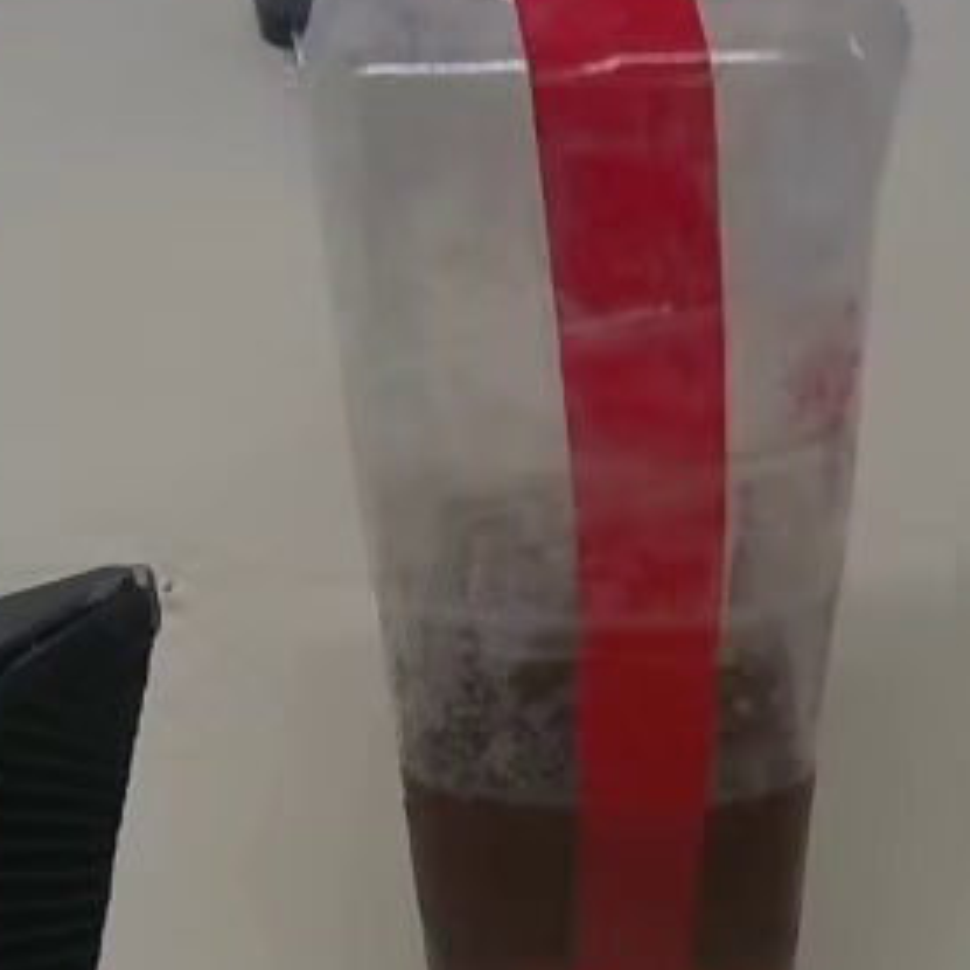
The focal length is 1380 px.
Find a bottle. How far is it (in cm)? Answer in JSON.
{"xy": [604, 57], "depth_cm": 9.4}
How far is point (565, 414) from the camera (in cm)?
11.1
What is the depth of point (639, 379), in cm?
10.9
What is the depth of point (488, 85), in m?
0.096
